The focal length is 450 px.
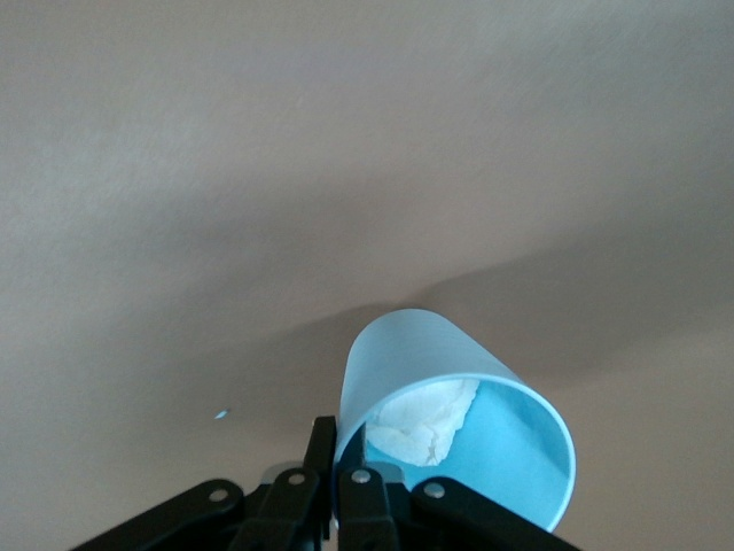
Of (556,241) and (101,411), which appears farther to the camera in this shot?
(101,411)

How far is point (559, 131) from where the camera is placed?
0.20 meters

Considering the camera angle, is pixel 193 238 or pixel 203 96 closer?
pixel 203 96

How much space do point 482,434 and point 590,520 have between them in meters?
0.15

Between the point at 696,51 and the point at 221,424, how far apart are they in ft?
0.97

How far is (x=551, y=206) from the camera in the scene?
0.21m

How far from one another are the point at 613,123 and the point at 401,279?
118mm

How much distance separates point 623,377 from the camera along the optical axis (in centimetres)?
23.5

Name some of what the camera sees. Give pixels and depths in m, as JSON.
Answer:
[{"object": "light-blue cup", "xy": [505, 448], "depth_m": 0.170}]

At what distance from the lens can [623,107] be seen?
7.49 inches

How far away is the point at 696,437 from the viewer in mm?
245

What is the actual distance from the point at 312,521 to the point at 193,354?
0.16 metres

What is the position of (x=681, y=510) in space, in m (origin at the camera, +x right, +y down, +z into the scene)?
(0.186, 0.139, 0.263)

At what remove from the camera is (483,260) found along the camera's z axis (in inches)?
8.57

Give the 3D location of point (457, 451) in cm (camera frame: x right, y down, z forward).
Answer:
(3.7, 7.4, 18.8)

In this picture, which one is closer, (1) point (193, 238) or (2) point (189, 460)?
(1) point (193, 238)

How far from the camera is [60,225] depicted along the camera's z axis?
0.732ft

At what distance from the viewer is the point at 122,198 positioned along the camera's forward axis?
217 mm
